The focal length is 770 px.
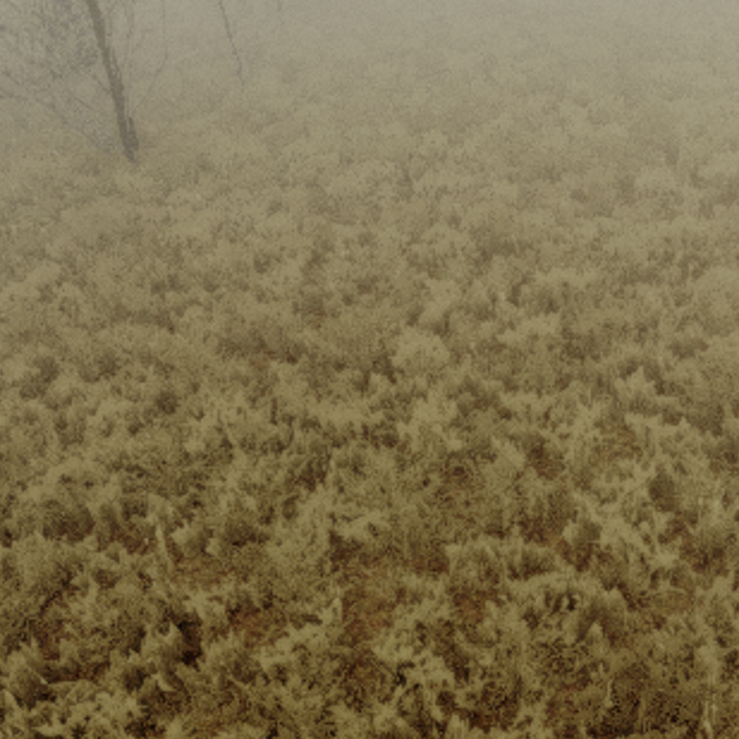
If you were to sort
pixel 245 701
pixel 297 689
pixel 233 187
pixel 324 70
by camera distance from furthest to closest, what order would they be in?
pixel 324 70
pixel 233 187
pixel 245 701
pixel 297 689

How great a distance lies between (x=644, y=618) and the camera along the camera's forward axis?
523 centimetres

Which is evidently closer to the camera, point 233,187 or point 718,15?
point 233,187

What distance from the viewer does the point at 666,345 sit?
7014 mm

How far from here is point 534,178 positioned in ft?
34.8

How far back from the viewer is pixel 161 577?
20.6ft

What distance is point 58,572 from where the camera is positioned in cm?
656

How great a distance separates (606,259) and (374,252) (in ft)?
9.02

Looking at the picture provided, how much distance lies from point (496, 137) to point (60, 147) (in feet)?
27.1

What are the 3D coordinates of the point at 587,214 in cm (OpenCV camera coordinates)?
(283, -203, 943)

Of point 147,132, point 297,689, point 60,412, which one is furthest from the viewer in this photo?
point 147,132

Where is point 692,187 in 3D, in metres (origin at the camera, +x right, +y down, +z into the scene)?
(4.17, -2.35, 9.16)

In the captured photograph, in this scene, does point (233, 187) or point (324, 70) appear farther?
point (324, 70)

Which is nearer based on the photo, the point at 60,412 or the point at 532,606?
the point at 532,606

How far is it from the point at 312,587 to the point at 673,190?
6.83 m

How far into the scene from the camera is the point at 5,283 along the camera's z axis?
1062 cm

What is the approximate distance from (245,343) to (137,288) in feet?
5.82

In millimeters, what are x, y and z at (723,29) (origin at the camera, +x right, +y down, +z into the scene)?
(7785, -7482, 15089)

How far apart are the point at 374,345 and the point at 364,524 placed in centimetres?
220

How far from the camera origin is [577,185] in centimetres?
952

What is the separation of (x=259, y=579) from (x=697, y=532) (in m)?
3.07

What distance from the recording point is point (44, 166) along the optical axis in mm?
13137

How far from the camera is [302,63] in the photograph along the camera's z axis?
17.7 m
